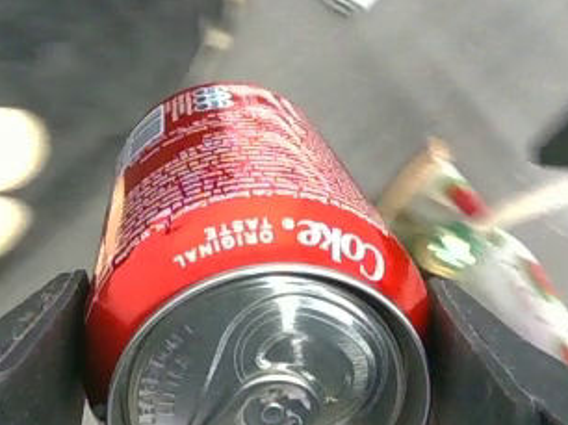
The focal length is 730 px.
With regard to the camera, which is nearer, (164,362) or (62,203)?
(164,362)

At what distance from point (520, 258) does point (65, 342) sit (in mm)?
339

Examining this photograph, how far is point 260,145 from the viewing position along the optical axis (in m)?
0.142

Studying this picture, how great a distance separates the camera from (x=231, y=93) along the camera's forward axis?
0.577 ft

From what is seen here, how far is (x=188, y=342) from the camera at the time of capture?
0.114 meters

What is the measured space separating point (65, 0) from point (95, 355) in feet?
0.836

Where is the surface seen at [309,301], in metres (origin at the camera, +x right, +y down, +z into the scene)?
(0.004, 0.014, 0.114)

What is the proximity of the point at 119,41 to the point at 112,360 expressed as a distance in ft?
0.935

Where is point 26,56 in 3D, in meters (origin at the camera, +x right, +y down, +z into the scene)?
(-0.119, -0.072, 0.331)

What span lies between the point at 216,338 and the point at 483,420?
41mm

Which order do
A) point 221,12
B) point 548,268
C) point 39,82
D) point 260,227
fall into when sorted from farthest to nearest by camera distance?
point 548,268 → point 221,12 → point 39,82 → point 260,227

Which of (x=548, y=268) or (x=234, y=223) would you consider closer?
(x=234, y=223)

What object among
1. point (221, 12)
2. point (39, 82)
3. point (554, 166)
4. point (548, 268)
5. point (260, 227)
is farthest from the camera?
point (548, 268)

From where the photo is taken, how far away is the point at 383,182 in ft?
1.879

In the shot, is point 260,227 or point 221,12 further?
point 221,12

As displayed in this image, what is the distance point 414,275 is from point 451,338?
0.014 m

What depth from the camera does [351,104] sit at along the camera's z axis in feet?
1.919

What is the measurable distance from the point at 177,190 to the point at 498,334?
0.058m

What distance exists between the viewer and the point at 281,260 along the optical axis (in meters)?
0.111

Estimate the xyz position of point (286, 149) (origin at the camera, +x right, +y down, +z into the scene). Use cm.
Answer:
(0.0, -1.2, 14.3)

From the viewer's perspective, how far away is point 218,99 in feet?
0.565

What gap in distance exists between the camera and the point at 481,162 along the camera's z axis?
585 mm

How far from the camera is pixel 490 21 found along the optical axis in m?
0.617
